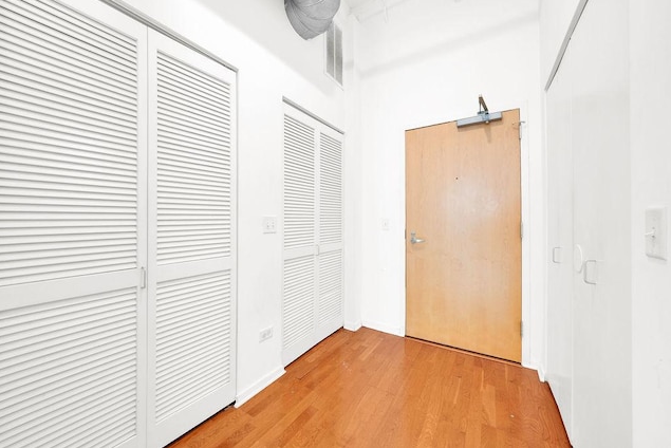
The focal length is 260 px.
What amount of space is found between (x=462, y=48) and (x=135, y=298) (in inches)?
122

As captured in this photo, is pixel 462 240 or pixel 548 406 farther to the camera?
pixel 462 240

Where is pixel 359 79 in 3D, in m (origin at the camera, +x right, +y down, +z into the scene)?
(0.28, -1.64, 2.93)

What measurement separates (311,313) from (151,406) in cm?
129

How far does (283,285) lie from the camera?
6.74 feet

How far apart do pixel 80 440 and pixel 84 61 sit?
1.55 meters

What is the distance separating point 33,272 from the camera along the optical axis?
0.95 meters

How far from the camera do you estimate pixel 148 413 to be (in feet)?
4.11

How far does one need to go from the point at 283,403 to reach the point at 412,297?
4.95 ft

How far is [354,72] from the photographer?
2.82m

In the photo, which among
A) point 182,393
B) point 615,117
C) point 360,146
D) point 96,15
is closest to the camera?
point 615,117

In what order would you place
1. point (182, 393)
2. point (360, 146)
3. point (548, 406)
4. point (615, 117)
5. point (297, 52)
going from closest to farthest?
point (615, 117) < point (182, 393) < point (548, 406) < point (297, 52) < point (360, 146)

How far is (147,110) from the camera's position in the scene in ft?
4.12

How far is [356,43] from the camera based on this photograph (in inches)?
112

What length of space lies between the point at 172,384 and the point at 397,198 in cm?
230

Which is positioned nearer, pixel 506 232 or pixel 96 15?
pixel 96 15

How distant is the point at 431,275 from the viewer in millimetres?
2512

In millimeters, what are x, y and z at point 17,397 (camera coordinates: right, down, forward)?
(-1128, 616, 916)

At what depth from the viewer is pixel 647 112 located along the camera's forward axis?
0.66 m

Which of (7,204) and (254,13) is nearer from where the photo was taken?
(7,204)

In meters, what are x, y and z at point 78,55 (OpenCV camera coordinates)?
(-1.05, -0.69, 1.05)

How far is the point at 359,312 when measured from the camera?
2911mm

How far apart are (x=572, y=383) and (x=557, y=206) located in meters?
0.97
